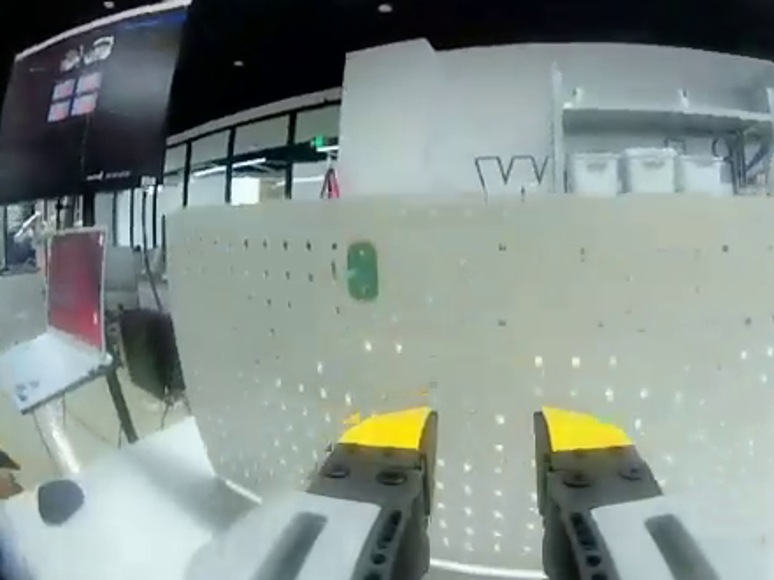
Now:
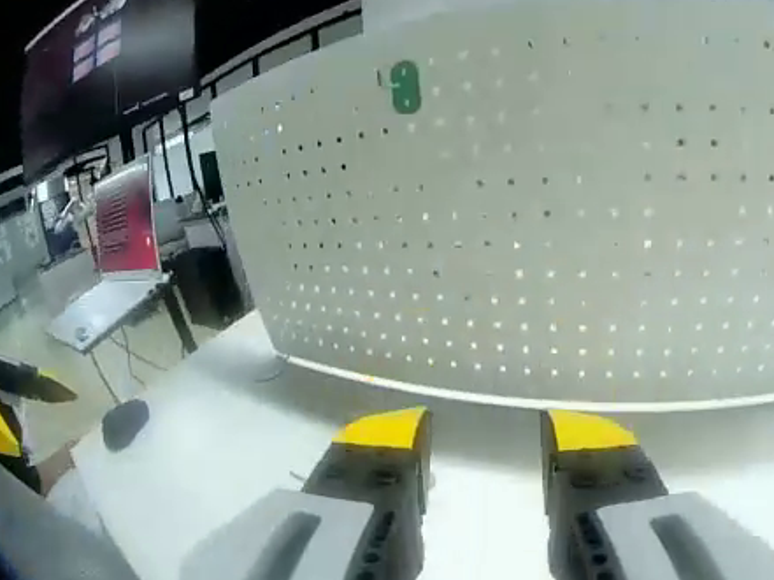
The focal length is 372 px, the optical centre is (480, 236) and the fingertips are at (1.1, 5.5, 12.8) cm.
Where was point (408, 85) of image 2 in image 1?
[365, 270]
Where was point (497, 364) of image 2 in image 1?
[463, 526]
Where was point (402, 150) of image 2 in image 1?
[356, 334]
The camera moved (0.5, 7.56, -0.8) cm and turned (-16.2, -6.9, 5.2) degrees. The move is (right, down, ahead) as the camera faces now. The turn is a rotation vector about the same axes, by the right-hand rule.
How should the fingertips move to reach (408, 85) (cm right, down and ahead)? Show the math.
In image 1: (365, 270)
Lens distortion: too large to triangulate
Estimated depth: about 27.7 cm
Right of the camera: about -5.8 cm
Down from the camera: about -12.2 cm
From the fingertips = (right, down, depth) - fingertips = (-5.8, -12.2, 27.7) - (1.1, 5.5, 12.8) = (-6.9, -17.7, 14.9) cm
Between the fingers? no
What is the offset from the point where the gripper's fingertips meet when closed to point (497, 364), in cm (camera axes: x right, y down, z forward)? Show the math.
In image 1: (463, 526)
Lens distortion: too large to triangulate
Estimated depth: about 34.5 cm
Right of the camera: about 1.7 cm
Down from the camera: about 12.4 cm
From the fingertips = (right, down, depth) - fingertips = (1.7, 12.4, 34.5) - (1.1, 5.5, 12.8) = (0.6, 6.9, 21.7) cm
Between the fingers? no
